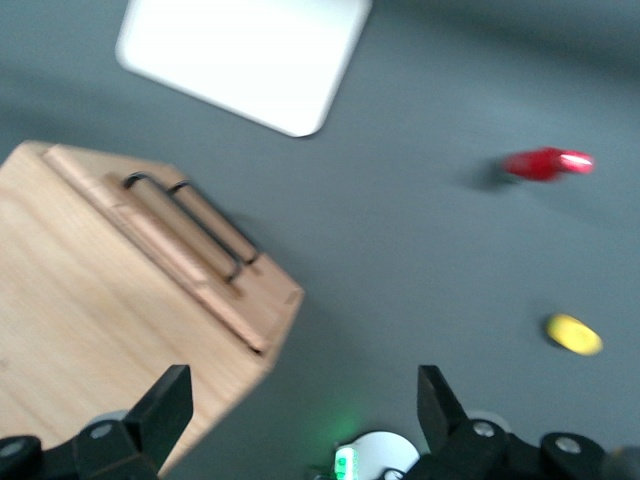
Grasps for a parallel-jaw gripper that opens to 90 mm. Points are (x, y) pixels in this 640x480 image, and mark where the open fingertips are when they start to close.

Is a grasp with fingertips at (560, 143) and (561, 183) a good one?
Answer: Yes

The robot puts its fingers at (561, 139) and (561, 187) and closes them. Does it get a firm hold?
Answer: Yes

